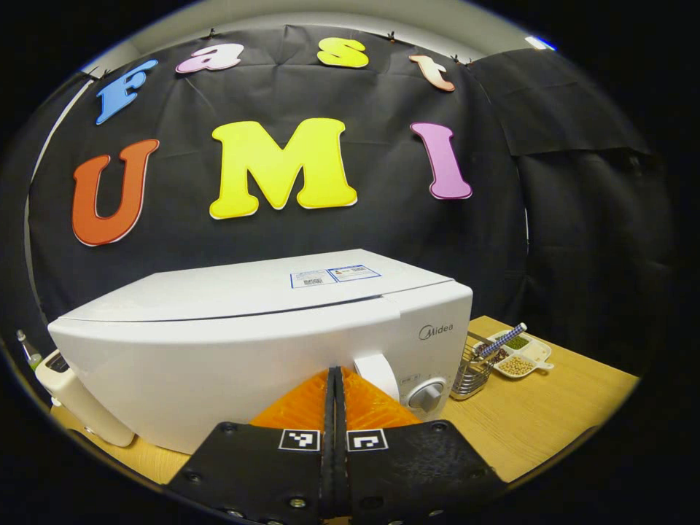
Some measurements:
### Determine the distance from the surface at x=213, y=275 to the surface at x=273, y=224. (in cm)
25.6 cm

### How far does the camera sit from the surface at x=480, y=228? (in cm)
63.4 cm

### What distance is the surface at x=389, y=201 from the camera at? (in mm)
554 mm

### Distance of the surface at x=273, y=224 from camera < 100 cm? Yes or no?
Yes

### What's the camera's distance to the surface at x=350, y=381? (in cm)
11.5 cm

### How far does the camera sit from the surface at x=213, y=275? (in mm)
253 mm

